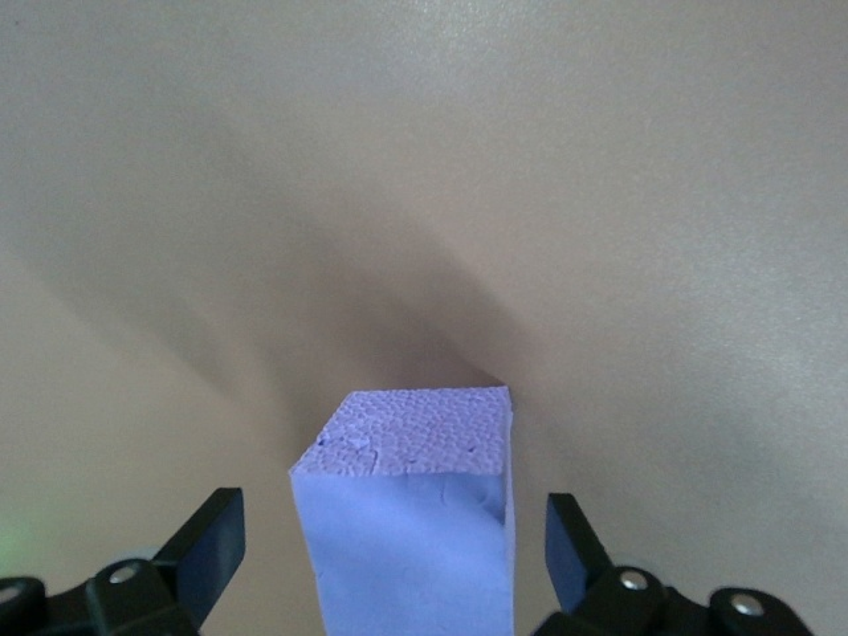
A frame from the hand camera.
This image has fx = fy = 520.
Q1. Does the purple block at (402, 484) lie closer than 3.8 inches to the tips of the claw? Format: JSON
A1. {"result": true}

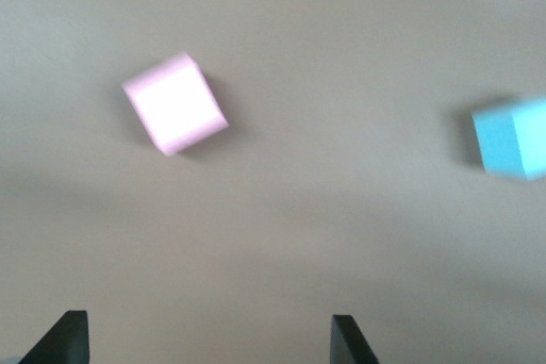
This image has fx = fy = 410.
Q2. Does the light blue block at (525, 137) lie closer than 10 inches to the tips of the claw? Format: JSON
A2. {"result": false}

